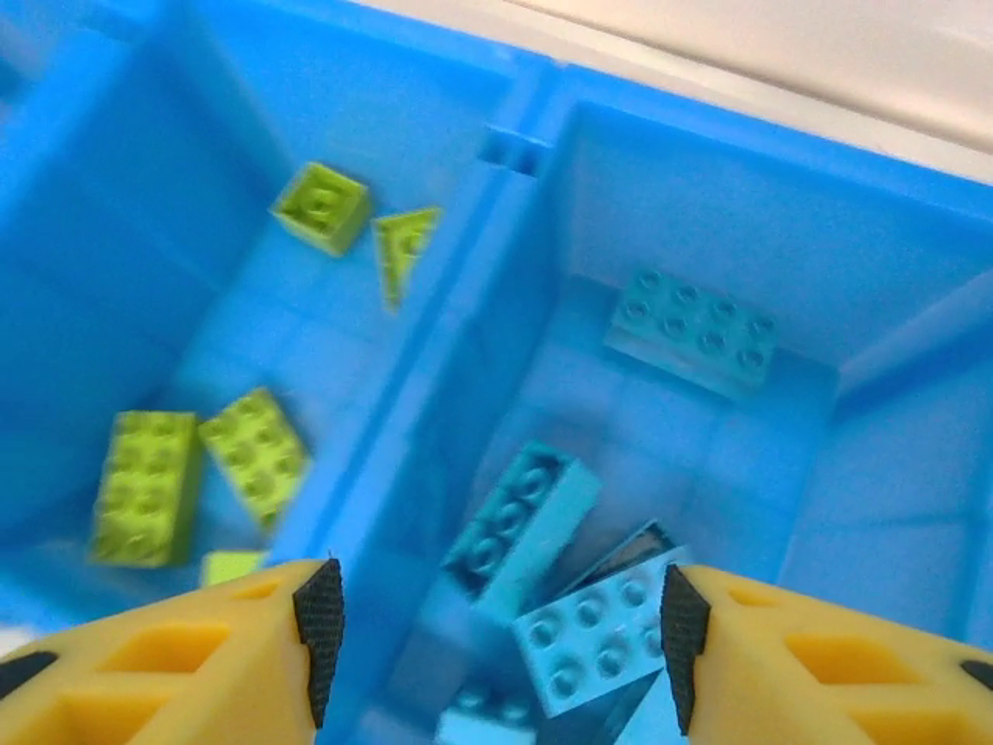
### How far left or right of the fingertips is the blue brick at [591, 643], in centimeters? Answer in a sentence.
Measured sideways from the fingers, the position of the blue brick at [591, 643] is 3.0 centimeters right.

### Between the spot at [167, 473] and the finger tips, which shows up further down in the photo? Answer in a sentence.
In the photo, the finger tips appear further down.

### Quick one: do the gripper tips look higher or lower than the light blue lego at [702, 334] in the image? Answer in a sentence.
In the image, the gripper tips appear lower than the light blue lego at [702, 334].

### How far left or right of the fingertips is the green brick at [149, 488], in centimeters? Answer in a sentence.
Measured sideways from the fingers, the position of the green brick at [149, 488] is 14.5 centimeters left.

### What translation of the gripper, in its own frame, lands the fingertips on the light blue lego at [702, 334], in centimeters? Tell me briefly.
Move 8.2 centimeters right, 2.5 centimeters down and 15.9 centimeters forward.

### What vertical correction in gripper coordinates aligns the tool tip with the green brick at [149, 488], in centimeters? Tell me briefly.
It's 8.3 centimeters down.

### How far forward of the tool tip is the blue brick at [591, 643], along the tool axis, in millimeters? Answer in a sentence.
The along-axis distance from the fingertips to the blue brick at [591, 643] works out to 68 millimeters.

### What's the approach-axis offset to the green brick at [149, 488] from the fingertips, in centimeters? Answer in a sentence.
Counting only the direction the gripper points, the green brick at [149, 488] is ahead of the jaw tips by 13.2 centimeters.

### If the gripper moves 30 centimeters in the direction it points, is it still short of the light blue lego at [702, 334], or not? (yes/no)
No

